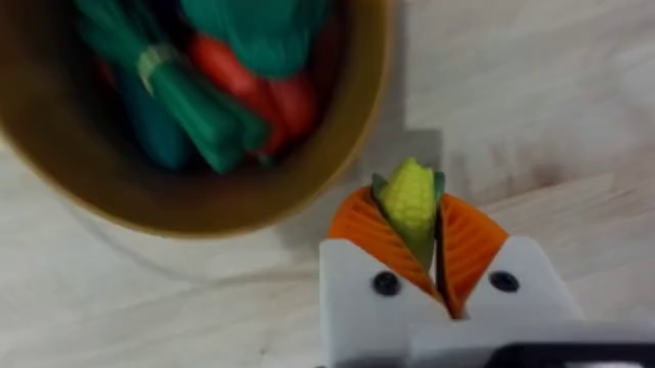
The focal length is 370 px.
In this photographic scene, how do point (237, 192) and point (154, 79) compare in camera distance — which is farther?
point (237, 192)

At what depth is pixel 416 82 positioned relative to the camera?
0.757 feet

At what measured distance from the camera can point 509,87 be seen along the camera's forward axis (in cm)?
23.8

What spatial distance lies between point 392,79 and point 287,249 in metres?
0.137

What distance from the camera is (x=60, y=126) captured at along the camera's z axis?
151 mm

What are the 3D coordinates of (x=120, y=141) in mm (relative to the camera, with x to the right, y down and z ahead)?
(-97, -22, 177)

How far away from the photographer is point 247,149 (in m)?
0.154

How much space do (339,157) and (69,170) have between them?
105mm

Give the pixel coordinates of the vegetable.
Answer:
[411, 200]

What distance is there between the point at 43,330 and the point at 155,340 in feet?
0.257

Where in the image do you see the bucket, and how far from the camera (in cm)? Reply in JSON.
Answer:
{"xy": [352, 133], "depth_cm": 14.6}

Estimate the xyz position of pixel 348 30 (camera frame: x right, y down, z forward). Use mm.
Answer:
(11, -71, 168)

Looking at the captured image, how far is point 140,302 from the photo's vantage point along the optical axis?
274mm

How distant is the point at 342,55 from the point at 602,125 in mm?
198

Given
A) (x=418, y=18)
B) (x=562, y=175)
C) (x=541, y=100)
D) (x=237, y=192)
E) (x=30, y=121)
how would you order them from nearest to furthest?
(x=30, y=121) < (x=237, y=192) < (x=418, y=18) < (x=541, y=100) < (x=562, y=175)

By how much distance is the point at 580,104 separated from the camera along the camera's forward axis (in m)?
0.248

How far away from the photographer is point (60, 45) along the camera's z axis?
0.515ft

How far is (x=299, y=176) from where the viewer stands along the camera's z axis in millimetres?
164

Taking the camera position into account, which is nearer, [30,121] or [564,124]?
[30,121]
